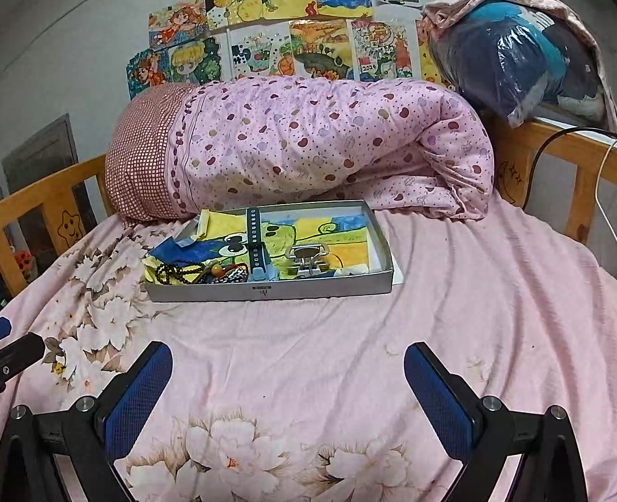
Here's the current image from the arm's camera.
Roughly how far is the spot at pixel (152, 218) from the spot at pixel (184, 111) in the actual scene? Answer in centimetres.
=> About 28 centimetres.
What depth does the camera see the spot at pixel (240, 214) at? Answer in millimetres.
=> About 554 millimetres.
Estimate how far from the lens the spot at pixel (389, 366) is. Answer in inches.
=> About 9 inches.
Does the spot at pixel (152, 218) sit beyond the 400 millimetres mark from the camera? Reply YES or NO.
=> YES.
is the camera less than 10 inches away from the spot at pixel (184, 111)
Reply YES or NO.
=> NO.
